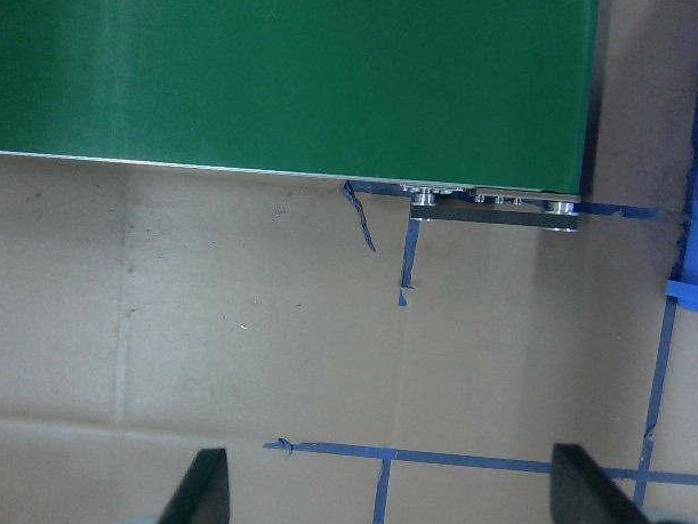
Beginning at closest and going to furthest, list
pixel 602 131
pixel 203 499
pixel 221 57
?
pixel 203 499 < pixel 221 57 < pixel 602 131

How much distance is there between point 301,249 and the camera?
46.9 centimetres

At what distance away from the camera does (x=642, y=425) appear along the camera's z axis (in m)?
0.48

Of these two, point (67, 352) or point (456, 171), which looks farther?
point (67, 352)

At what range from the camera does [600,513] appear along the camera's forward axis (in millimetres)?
116

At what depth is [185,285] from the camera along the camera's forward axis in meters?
0.47

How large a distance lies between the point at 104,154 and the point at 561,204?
13.39 inches

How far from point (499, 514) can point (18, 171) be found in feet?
1.74

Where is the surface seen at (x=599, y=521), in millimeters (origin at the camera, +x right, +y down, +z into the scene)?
(55, 57, 117)

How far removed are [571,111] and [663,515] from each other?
0.38m

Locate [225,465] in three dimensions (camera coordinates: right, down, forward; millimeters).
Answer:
(-34, 55, 144)

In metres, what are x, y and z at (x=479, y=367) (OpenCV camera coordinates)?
(0.117, 0.095, 0.479)

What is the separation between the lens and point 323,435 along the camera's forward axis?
48.3 cm

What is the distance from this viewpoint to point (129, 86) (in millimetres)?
389

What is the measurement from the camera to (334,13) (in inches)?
15.23

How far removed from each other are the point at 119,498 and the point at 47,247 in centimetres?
23.9

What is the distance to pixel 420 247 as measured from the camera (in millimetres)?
469

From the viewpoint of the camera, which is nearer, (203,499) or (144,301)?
(203,499)

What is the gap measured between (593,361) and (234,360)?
0.32 meters

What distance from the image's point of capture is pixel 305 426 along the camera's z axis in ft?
1.58

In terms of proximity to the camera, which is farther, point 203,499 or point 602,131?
point 602,131

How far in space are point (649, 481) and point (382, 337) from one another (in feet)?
0.93

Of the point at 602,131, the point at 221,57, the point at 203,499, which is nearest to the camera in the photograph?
the point at 203,499
